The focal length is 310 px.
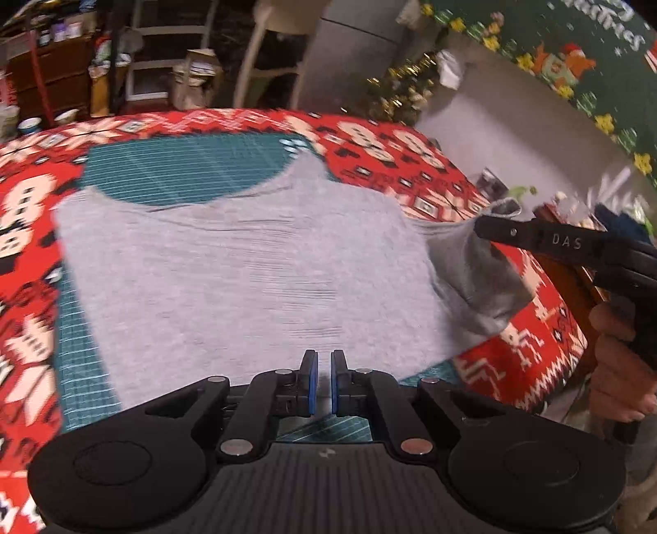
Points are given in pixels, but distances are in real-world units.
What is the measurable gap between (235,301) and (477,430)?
0.592 feet

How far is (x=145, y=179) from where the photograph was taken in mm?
261

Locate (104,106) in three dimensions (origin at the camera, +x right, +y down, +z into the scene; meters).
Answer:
(-1.137, -0.918, 1.033)

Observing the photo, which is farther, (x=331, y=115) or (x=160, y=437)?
(x=331, y=115)

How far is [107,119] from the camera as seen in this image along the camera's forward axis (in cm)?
30.8

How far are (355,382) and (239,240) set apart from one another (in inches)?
6.51

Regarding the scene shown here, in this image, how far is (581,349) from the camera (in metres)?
0.34

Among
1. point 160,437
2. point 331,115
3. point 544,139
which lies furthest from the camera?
point 544,139

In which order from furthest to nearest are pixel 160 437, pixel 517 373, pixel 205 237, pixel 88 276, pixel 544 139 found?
pixel 544 139, pixel 517 373, pixel 205 237, pixel 88 276, pixel 160 437

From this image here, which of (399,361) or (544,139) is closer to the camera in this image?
(399,361)

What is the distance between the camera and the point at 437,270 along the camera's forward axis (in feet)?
0.96

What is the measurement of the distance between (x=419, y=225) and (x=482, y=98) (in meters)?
1.24

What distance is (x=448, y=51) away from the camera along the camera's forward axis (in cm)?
103.5

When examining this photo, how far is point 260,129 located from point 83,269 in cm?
31.8

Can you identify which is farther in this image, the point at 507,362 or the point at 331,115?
the point at 331,115

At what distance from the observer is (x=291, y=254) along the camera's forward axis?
247 mm

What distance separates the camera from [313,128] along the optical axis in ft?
1.44

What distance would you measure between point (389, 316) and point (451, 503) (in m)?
0.21

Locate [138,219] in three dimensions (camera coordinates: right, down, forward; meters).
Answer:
(-0.154, -0.055, 0.211)

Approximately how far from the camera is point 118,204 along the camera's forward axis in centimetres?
21.3

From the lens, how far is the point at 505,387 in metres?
0.25

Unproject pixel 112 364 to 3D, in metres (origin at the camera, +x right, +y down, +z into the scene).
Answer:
(-0.135, 0.048, 0.152)
